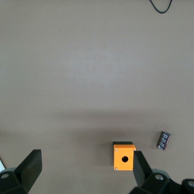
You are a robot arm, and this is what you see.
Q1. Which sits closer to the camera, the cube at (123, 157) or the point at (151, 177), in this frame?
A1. The point at (151, 177)

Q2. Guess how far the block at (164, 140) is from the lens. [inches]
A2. 21.7 inches

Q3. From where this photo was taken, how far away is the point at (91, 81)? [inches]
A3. 22.2 inches

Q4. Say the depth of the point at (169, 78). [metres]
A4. 0.557 metres

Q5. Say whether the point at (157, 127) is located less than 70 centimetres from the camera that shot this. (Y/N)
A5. Y

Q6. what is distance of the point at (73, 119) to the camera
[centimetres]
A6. 57.7 centimetres

